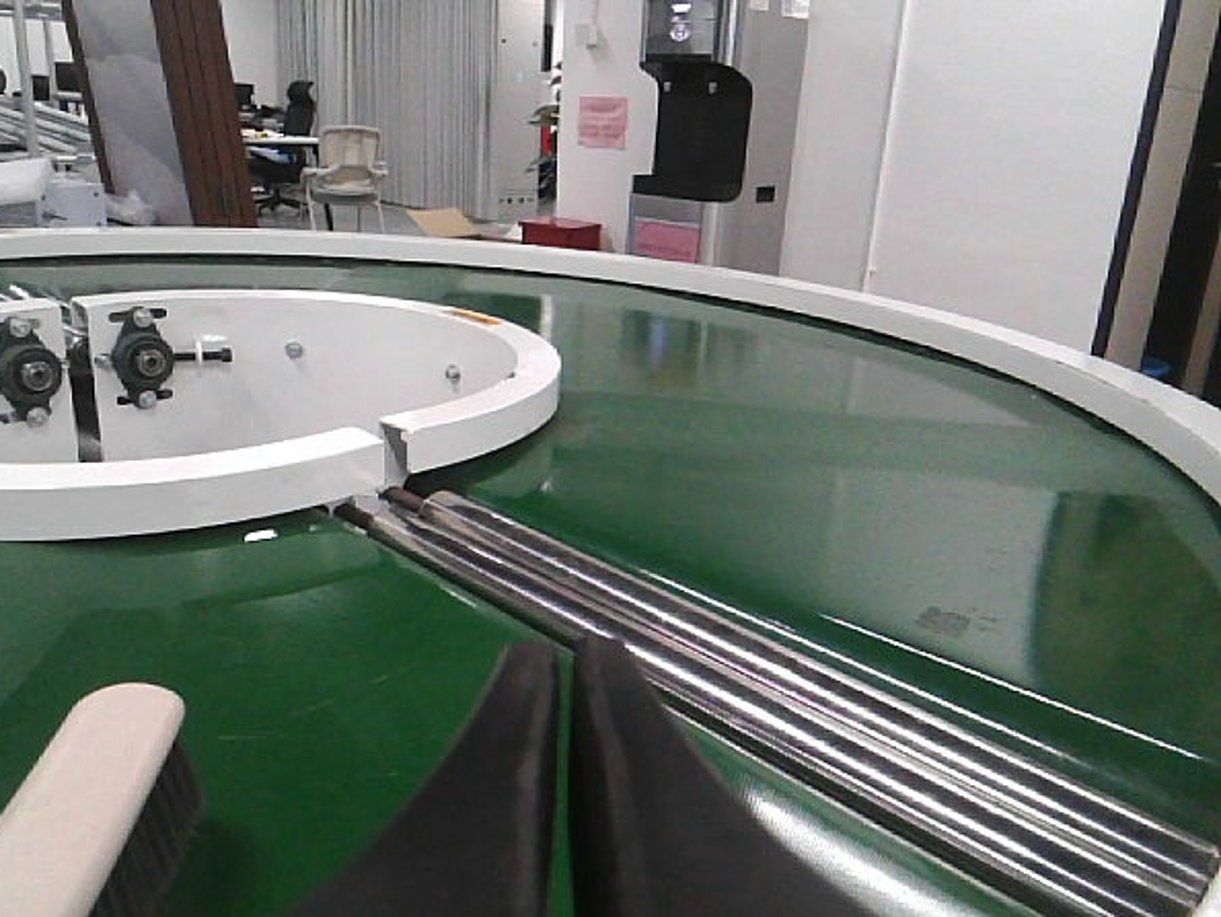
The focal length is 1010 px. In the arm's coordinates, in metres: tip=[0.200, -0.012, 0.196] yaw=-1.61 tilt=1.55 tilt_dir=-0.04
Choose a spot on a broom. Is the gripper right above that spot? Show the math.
Broom: at (52, 844)
Spot straight below the gripper: (564, 715)
Offset right in the image ≈ -0.127 m
Offset up in the image ≈ 0.118 m (as if seen from straight overhead; perspective puts the point's pixel below the landing spot)
Image right, in the arm's axes = (cos(yaw), sin(yaw)) = (cos(-1.61), sin(-1.61)) = (-0.039, -0.999)
Image up, in the arm's axes = (-sin(yaw), cos(yaw)) = (0.999, -0.039)
Move = offset right · image right + offset up · image up = -0.127 · (-0.039, -0.999) + 0.118 · (0.999, -0.039) = (0.123, 0.122) m
Goal = tip + move = (0.200, -0.012) + (0.123, 0.122) = (0.323, 0.110) m
Length of the move = √(0.123² + 0.122²) = 0.173 m
Lined up (within 0.02 m)? 0.173 ≥ 0.02, so no
